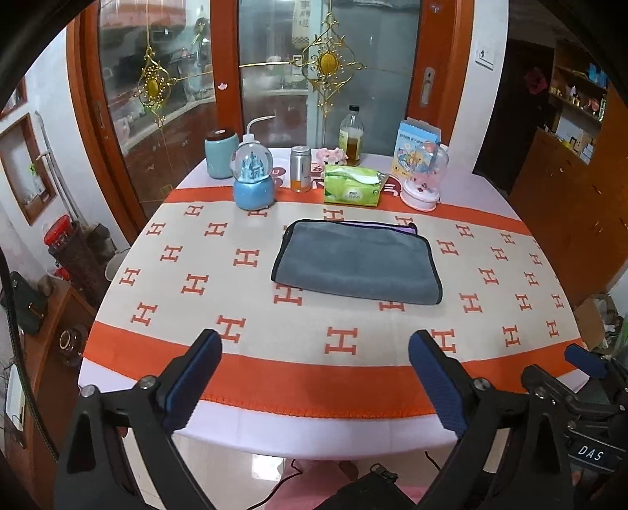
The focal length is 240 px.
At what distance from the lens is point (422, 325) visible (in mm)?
363

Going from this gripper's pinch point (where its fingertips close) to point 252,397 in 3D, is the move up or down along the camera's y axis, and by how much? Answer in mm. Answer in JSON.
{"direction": "down", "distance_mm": 142}

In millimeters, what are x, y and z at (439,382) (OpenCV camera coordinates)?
(51, 47, 79)

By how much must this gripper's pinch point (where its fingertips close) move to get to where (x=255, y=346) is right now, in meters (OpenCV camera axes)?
(-0.083, 0.084, 0.204)

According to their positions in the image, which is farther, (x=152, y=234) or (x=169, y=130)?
(x=169, y=130)

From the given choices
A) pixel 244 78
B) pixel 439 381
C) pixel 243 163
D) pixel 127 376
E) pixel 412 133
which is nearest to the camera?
pixel 439 381

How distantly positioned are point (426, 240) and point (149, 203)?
133.4 centimetres

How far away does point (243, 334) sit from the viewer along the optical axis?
347 mm

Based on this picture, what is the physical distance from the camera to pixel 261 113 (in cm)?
74.9

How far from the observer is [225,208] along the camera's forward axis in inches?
21.71

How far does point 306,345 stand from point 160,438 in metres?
0.307

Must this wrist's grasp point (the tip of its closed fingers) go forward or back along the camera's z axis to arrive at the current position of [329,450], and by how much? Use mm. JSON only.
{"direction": "forward", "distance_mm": 112}

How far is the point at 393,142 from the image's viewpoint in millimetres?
818

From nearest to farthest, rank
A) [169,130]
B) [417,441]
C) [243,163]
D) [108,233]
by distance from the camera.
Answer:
[417,441] → [243,163] → [169,130] → [108,233]

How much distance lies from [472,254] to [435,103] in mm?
588

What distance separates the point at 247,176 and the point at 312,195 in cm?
17.6

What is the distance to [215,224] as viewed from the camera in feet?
1.676

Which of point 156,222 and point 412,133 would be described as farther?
point 412,133

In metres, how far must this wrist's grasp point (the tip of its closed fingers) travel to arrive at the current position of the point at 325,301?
0.263

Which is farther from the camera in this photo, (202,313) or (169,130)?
(169,130)

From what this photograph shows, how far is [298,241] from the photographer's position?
46.1cm

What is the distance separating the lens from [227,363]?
0.315 metres

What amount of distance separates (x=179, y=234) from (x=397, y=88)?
836mm

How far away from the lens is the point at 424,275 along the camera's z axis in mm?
407

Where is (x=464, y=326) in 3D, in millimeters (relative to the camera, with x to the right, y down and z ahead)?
(271, 109, 359)

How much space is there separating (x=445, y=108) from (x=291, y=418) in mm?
992

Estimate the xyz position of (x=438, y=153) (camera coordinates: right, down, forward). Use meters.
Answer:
(0.301, -0.269, 0.477)
